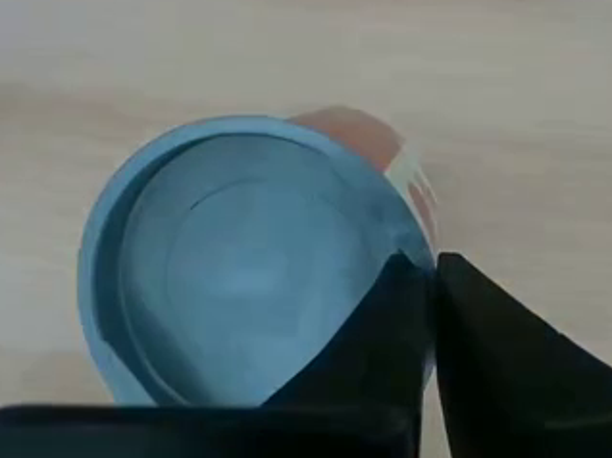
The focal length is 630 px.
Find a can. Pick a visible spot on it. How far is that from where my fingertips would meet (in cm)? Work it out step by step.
Where the fingertips would meet: at (423, 279), depth ~ 11.0 cm
Can: at (255, 214), depth ~ 11.7 cm
Ahead = object depth - fingertip depth = 11.7 - 11.0 = 0.7 cm
Right of the fingertips ~ -3.1 cm
Down from the fingertips ~ -1.1 cm
Straight-line distance = sqrt(ahead**2 + right**2 + down**2) = sqrt(0.7**2 + (-3.1)**2 + (-1.1)**2) = 3.4 cm
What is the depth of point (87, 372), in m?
0.183
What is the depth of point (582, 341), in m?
0.176
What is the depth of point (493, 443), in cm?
6.8
